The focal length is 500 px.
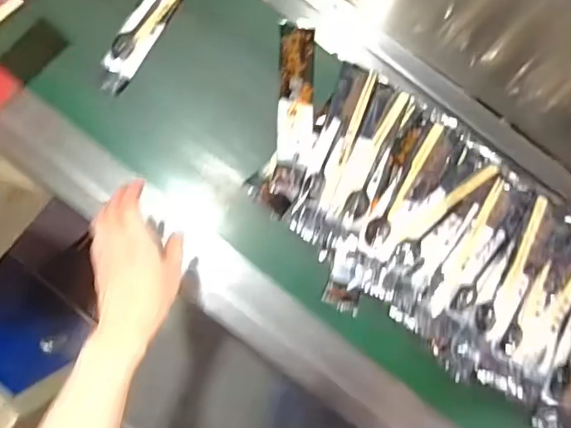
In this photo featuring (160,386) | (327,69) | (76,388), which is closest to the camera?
(76,388)

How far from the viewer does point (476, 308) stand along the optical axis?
2.137ft

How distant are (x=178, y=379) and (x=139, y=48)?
0.891 meters

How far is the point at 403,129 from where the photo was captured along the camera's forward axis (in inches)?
26.85

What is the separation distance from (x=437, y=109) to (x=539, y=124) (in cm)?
17.1

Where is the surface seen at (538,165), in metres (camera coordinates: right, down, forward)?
(0.346, -0.067, 0.694)

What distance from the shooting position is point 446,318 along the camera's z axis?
2.141ft

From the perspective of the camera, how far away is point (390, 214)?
65.1 centimetres

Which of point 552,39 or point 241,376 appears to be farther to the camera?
point 241,376

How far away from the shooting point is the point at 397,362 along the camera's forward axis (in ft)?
2.234

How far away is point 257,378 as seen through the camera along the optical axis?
132.0 cm

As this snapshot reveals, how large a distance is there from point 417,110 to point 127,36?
40.7 centimetres

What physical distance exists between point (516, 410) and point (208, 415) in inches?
33.09

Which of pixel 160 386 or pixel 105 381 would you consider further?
pixel 160 386

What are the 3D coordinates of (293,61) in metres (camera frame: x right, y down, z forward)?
(0.010, -0.203, 0.666)

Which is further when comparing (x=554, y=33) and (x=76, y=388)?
(x=554, y=33)

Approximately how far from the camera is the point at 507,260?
0.668 meters

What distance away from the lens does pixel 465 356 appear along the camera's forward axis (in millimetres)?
647

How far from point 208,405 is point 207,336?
0.175 meters

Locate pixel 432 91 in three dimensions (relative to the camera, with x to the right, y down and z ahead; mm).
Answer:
(203, -169, 694)

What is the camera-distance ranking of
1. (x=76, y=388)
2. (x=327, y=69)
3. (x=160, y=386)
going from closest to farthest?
(x=76, y=388), (x=327, y=69), (x=160, y=386)

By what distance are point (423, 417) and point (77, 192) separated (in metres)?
0.523

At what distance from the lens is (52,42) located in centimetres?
66.7
